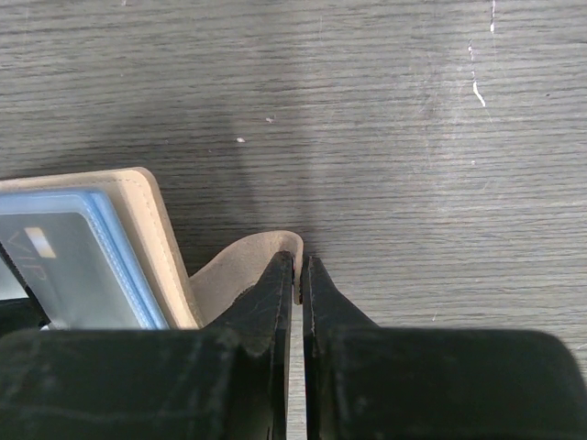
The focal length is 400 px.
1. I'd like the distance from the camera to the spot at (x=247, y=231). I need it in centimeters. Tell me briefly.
Maybe 15 cm.
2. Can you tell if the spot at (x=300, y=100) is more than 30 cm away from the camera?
nope
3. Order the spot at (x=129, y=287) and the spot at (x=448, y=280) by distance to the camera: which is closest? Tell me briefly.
Going with the spot at (x=129, y=287).
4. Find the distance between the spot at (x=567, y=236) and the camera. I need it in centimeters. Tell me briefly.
Somewhere near 14 cm.
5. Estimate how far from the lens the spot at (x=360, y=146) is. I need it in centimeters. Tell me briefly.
Maybe 13 cm.
